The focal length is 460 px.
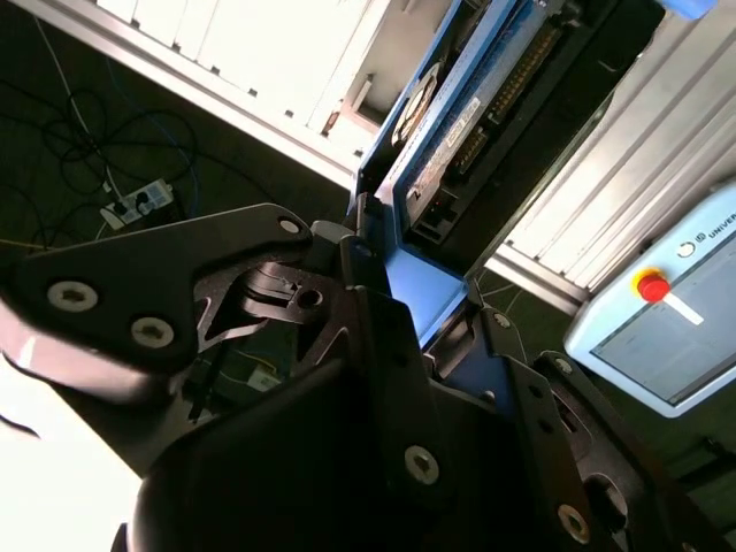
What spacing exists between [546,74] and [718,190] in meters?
0.46

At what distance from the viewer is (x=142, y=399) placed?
2.61 inches

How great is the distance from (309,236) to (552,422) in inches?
2.74

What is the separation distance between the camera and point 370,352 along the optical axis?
8.2 centimetres

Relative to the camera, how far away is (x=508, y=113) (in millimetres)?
116

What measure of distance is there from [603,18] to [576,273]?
0.47 metres

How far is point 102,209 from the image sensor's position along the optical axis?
139.6cm

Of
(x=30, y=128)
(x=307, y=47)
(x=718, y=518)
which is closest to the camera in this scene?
(x=307, y=47)

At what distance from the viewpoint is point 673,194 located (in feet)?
1.58

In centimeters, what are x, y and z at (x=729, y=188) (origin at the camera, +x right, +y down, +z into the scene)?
(36.0, -8.5, 44.6)

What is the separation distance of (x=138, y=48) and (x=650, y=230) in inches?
22.13

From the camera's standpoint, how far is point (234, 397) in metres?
1.76

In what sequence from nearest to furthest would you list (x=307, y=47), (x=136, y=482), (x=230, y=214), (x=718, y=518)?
(x=136, y=482) < (x=230, y=214) < (x=307, y=47) < (x=718, y=518)

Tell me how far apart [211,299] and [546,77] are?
0.10m

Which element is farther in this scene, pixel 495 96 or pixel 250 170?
pixel 250 170

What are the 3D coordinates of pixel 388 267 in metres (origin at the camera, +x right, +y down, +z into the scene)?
(0.006, -0.002, 0.134)

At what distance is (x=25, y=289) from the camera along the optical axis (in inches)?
2.54

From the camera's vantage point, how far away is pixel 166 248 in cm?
8.5

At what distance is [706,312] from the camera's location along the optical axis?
1.680 feet

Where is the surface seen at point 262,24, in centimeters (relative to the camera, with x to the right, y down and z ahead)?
(-9.5, -22.8, 41.3)

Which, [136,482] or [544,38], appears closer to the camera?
[136,482]

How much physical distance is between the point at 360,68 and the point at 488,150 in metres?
0.34

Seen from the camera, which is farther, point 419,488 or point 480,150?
point 480,150
